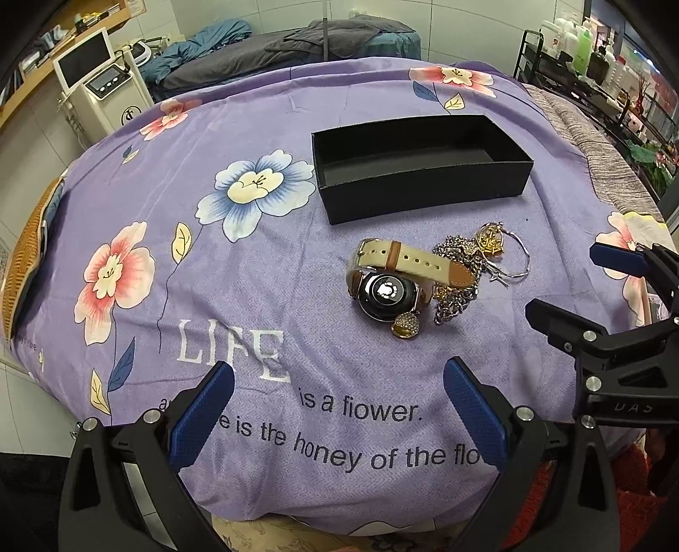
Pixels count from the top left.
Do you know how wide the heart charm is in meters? 0.018 m
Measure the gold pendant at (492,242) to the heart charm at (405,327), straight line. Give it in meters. 0.100 m
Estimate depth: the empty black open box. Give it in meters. 0.187 m
